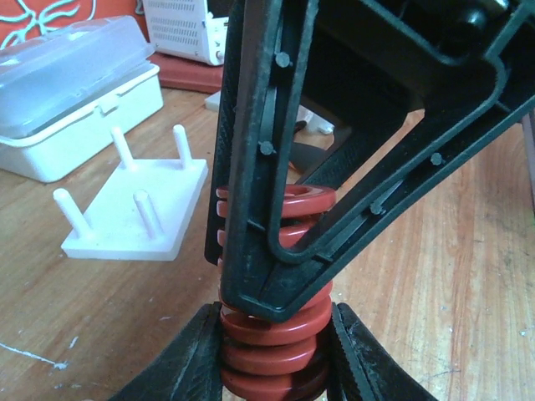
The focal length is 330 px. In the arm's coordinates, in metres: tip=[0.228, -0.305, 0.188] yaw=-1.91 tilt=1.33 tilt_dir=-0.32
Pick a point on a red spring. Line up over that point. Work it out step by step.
Red spring: pixel (272, 355)
Going straight down, the gripper lands at: (275, 318)
Offset right in the picture ≈ 0.000 m
Offset up in the picture ≈ -0.017 m
Picture right, in the arm's axes = (cos(yaw), sin(yaw)) = (cos(-1.91), sin(-1.91)) = (-0.333, -0.943)
Picture up, in the arm's axes = (-sin(yaw), cos(yaw)) = (0.943, -0.333)
Move = offset right × picture right + offset up × picture up = 0.000 × (-0.333, -0.943) + (-0.017) × (0.943, -0.333) = (-0.016, 0.006) m
Target = tip + move = (0.228, -0.305) + (-0.016, 0.006) = (0.212, -0.299) m
Length of the move = √((-0.016)² + 0.006²) = 0.017 m
Lined up before the move (within 0.02 m)? 0.017 < 0.02, so yes
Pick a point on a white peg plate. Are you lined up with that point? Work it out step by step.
White peg plate: pixel (167, 225)
Going straight down, the gripper lands at: (275, 318)
Offset right in the picture ≈ -0.127 m
Offset up in the picture ≈ 0.201 m
Picture right, in the arm's axes = (cos(yaw), sin(yaw)) = (cos(-1.91), sin(-1.91)) = (-0.333, -0.943)
Picture up, in the arm's axes = (-sin(yaw), cos(yaw)) = (0.943, -0.333)
Move = offset right × picture right + offset up × picture up = -0.127 × (-0.333, -0.943) + 0.201 × (0.943, -0.333) = (0.232, 0.053) m
Target = tip + move = (0.228, -0.305) + (0.232, 0.053) = (0.460, -0.252) m
Length of the move = √(0.232² + 0.053²) = 0.238 m
Lined up (within 0.02 m)? 0.238 ≥ 0.02, so no
